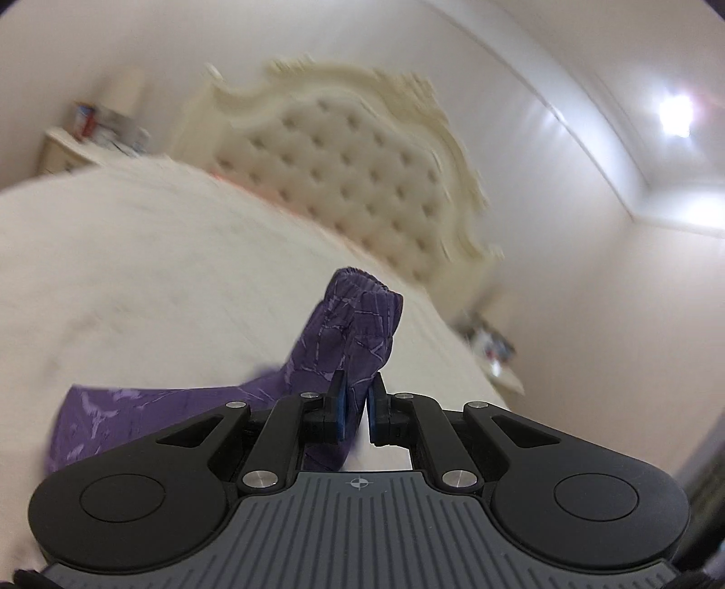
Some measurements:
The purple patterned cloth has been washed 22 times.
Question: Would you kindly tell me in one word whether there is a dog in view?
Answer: No

Question: Which is closest to the camera between point (167, 189) and point (449, 263)?
Answer: point (167, 189)

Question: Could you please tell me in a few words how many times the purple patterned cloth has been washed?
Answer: 22 times

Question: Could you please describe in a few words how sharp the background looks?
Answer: Soft and blurry

Question: closer to camera: point (403, 353) or point (517, 307)?
Answer: point (403, 353)

Question: I need to know: is the tufted cream headboard at (354, 167) nearer the camera than point (491, 418) is? Answer yes or no.
Answer: No.

Question: Point (108, 181) is how far from the camera? Measure in cm. Leave out the unit.
Answer: 58.5

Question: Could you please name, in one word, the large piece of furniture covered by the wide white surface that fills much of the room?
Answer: Bed

